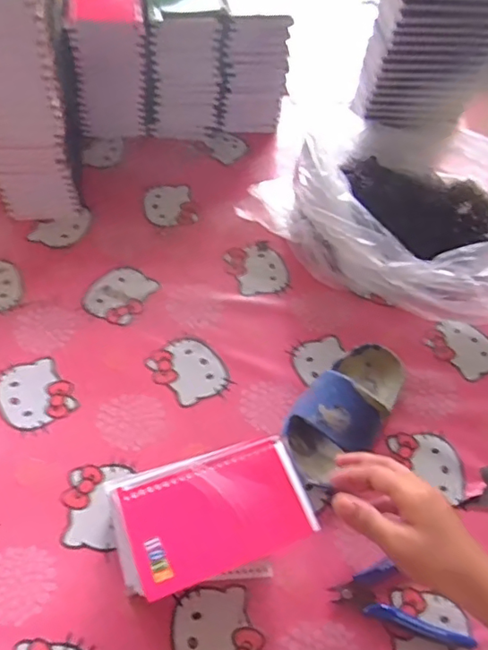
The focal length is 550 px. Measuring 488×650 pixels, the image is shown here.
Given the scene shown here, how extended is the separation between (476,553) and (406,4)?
577 mm

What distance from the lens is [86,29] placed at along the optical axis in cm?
66.6

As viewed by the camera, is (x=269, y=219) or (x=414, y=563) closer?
(x=414, y=563)

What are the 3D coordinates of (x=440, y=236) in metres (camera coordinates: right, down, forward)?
(0.244, -0.110, 0.695)

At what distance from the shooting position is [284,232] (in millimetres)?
696

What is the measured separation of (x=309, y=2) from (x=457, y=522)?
181.5 cm

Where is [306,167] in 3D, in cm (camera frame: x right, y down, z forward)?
(7.5, -19.0, 66.5)

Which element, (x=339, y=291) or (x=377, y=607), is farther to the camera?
(x=339, y=291)

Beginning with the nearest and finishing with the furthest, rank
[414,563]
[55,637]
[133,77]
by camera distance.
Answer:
[414,563] < [55,637] < [133,77]

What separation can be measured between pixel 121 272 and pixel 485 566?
0.480 meters

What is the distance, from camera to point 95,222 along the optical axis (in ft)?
2.327

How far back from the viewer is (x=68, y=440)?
0.537 meters

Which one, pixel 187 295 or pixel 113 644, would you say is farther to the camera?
pixel 187 295

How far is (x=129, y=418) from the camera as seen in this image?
0.556 metres

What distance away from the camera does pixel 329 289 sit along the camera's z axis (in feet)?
2.205

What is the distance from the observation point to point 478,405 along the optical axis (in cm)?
60.4

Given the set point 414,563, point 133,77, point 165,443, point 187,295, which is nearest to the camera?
point 414,563

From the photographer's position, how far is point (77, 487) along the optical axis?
51.1cm

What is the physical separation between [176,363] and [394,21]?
1.530 ft

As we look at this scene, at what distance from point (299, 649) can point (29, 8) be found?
24.61 inches

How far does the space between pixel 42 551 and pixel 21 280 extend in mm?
317

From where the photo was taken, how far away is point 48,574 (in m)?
0.467

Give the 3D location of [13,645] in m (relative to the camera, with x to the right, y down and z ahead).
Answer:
(-0.188, 0.262, 0.434)
